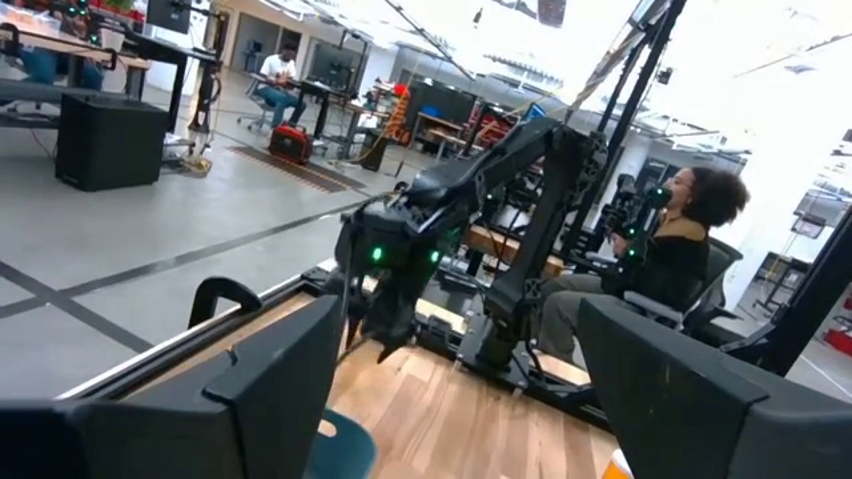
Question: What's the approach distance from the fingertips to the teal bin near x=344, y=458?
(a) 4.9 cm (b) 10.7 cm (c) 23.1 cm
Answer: (c)

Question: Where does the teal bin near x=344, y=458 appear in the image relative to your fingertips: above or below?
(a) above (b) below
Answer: (b)

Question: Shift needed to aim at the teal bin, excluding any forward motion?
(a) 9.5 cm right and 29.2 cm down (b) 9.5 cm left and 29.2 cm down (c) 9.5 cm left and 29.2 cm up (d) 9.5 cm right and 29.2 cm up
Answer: (b)

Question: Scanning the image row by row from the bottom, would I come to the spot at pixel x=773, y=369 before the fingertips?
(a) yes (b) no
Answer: (a)

